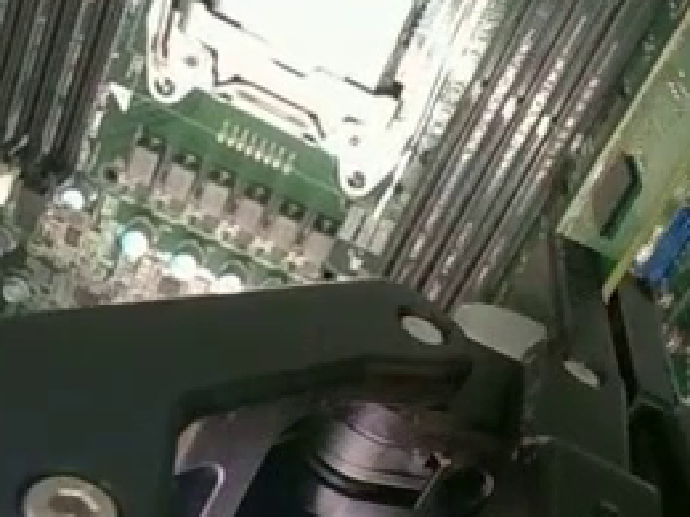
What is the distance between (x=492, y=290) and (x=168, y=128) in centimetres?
10.0

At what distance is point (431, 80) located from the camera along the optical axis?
0.280m

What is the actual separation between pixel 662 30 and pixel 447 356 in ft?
0.576

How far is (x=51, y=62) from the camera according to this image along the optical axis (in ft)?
0.980

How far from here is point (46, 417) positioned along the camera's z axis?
8.1 cm

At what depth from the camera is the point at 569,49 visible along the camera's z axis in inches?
10.67

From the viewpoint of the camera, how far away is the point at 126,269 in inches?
12.85

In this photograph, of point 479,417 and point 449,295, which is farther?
point 449,295

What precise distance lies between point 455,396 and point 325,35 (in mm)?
175

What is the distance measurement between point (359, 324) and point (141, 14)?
0.200 metres

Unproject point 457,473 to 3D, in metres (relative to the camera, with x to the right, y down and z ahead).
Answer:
(0.012, 0.023, 0.112)

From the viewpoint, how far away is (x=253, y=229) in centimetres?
31.0

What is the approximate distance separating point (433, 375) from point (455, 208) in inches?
7.25

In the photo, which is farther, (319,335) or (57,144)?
(57,144)

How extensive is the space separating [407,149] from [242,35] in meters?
0.051

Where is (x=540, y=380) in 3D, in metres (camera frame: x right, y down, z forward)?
(0.022, 0.014, 0.118)

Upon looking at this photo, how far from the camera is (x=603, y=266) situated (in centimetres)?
15.5

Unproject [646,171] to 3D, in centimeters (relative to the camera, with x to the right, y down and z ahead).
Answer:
(4.8, -1.4, 16.4)

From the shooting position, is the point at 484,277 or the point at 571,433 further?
the point at 484,277

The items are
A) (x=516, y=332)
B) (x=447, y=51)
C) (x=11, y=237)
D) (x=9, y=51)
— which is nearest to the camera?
(x=516, y=332)

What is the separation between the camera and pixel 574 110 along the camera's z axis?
0.910 feet

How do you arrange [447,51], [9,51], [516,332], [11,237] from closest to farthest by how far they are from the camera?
1. [516,332]
2. [447,51]
3. [9,51]
4. [11,237]

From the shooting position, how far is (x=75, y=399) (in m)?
0.084
